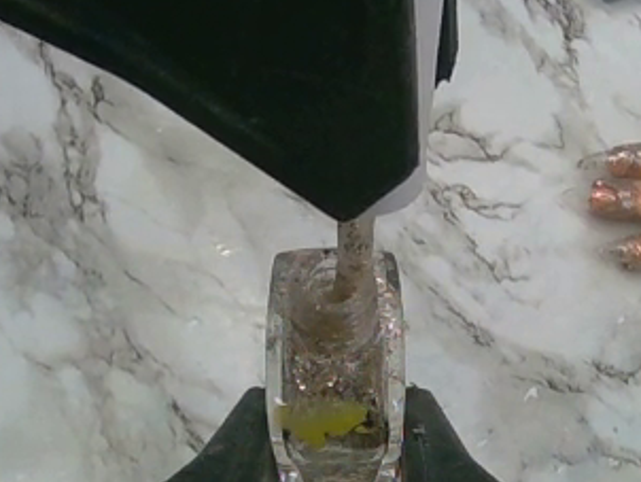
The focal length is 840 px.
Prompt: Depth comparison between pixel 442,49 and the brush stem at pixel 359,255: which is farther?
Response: I think the brush stem at pixel 359,255.

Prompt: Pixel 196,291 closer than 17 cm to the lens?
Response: no

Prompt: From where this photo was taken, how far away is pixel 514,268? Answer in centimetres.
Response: 30.9 cm or so.

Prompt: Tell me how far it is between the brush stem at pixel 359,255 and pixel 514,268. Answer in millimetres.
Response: ~197 mm

